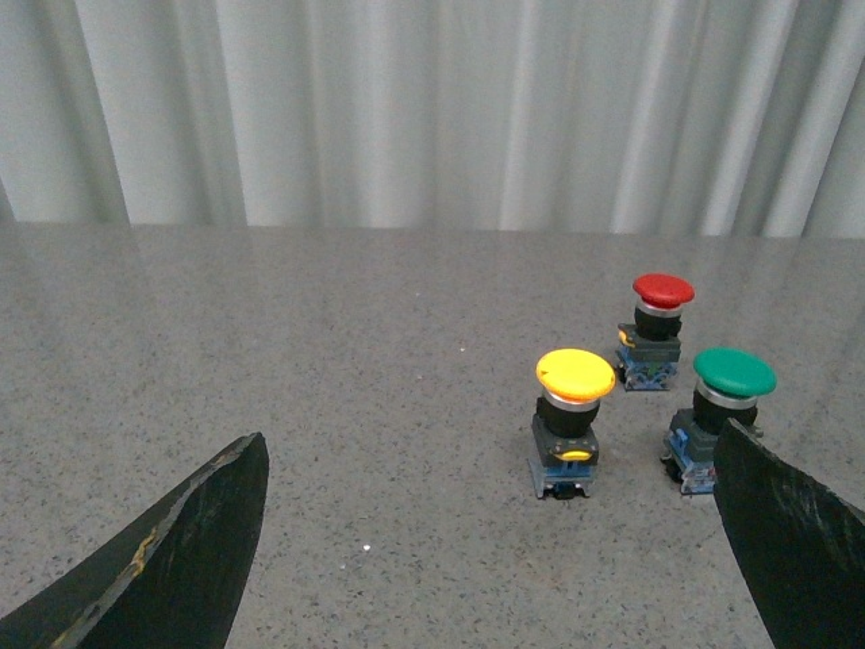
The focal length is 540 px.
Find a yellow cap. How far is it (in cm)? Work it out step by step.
Location: (575, 375)
Opposite edges: (537, 375), (614, 375)
Span in the image = 614 - 537 = 77 px
True span ≈ 3.8 cm
Distance = focal length × true span / span in the image = 540 × 3.8 / 77 = 26.6 cm
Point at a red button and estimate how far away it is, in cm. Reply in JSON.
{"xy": [662, 291], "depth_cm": 34.7}
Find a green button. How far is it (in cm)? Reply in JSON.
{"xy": [731, 371], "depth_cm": 27.0}
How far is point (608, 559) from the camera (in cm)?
26.1
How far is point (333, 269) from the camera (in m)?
0.571
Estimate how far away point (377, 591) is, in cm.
24.5
